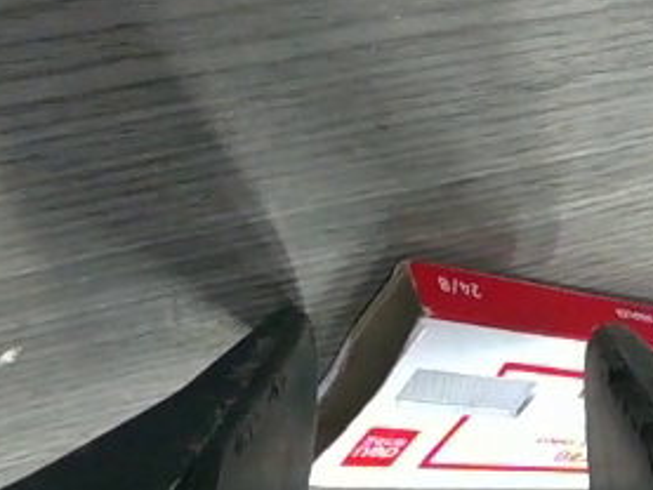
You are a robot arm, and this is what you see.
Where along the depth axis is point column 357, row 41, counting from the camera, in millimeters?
117 mm
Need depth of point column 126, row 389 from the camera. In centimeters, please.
15.0 cm
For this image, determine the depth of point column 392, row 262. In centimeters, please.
14.7 cm
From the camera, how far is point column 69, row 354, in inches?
5.6 in
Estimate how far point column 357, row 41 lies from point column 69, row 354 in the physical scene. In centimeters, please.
5.9 cm
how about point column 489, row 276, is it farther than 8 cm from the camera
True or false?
True
